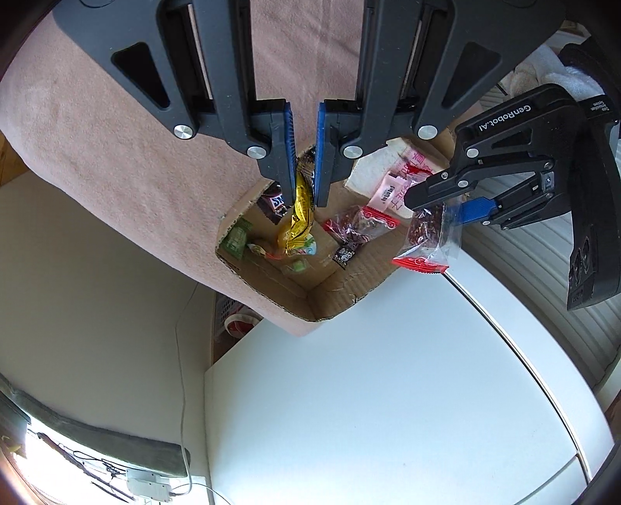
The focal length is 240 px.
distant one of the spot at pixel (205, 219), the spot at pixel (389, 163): The spot at pixel (205, 219).
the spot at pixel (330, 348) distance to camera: 35.4cm.
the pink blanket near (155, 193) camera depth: 21.1cm.
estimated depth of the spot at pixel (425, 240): 15.7cm.
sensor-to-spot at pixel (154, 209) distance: 21.8cm.
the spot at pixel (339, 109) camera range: 6.6cm.
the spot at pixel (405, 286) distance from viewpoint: 32.0cm.
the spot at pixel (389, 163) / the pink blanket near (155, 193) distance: 24.5cm.
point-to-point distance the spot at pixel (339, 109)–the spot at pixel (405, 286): 29.7cm.
